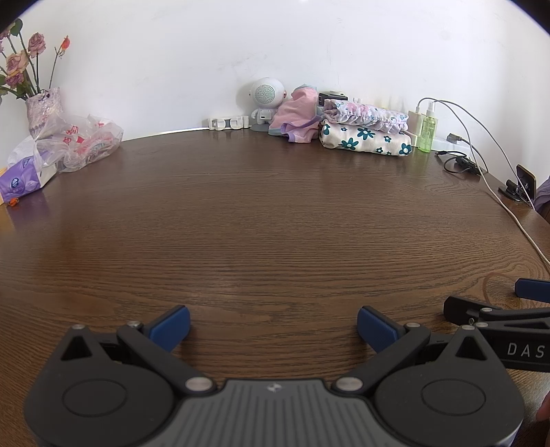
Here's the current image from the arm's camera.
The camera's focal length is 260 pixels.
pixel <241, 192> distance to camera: 29 cm
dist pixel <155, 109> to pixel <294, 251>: 62 cm
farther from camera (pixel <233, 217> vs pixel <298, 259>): pixel <233, 217>
